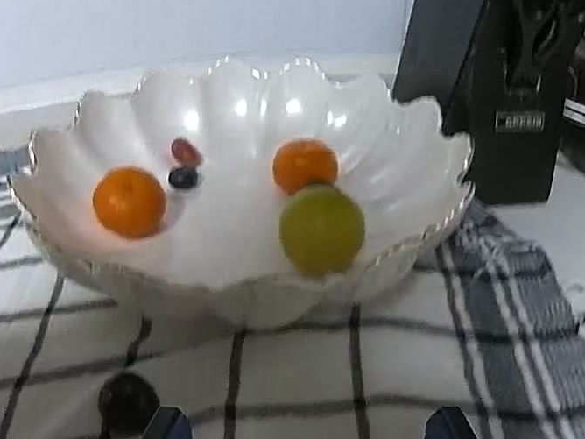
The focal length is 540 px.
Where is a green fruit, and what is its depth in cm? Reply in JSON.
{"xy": [322, 224], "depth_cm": 28.5}
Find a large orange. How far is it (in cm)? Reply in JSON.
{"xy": [127, 201], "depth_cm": 31.5}
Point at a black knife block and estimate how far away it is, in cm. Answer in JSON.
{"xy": [463, 26], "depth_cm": 31.8}
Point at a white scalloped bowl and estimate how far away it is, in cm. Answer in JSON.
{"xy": [214, 259], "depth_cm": 32.2}
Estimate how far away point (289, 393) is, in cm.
25.4
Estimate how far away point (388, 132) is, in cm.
37.9
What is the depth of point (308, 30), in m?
0.462
